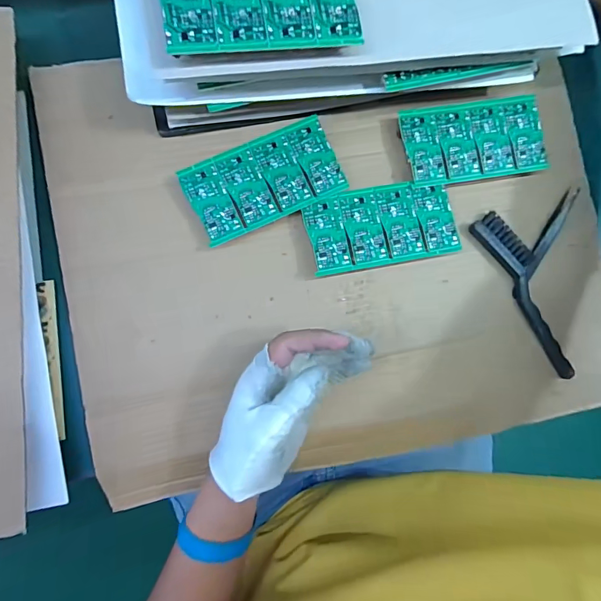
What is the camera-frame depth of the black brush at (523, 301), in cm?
38.5
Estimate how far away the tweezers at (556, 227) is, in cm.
38.6
